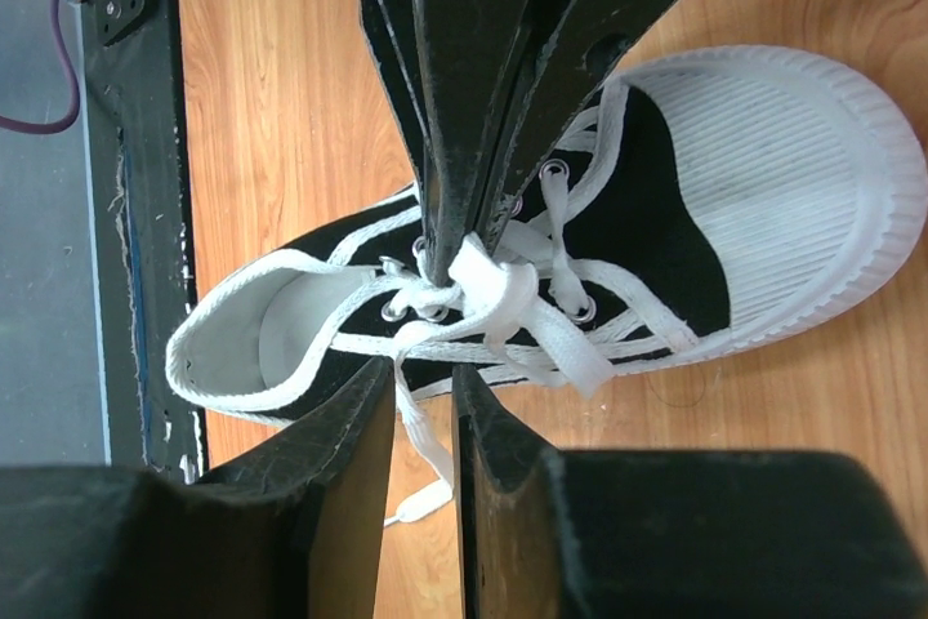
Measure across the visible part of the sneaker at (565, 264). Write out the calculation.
Physical span ≈ 21.5 cm
Opposite edges: (225, 411), (904, 118)
Span in pixels = √((904 − 225)² + (411 − 118)²) = 740 px
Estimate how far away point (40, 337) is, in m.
0.496
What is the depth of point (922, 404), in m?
0.149
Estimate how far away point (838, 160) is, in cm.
12.5
